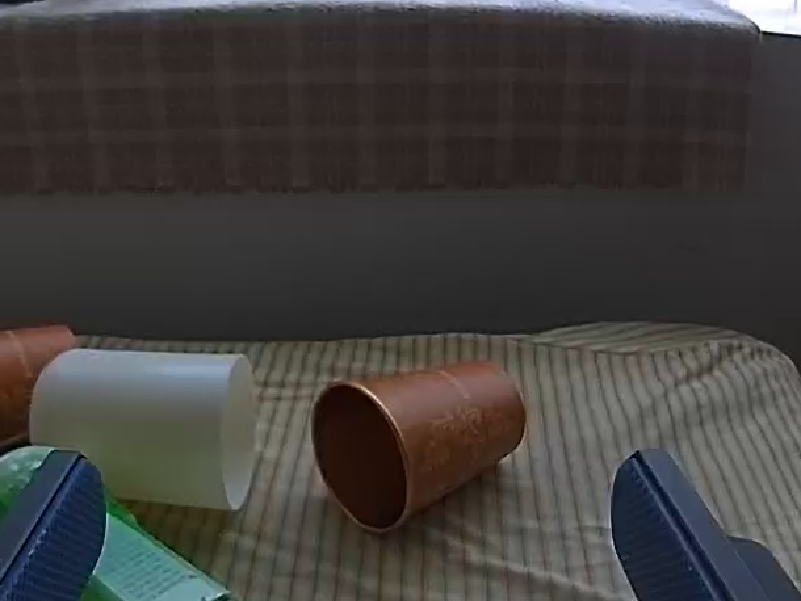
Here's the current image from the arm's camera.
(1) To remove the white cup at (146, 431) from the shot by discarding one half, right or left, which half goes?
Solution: left
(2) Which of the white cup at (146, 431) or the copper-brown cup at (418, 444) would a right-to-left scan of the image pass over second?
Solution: the white cup
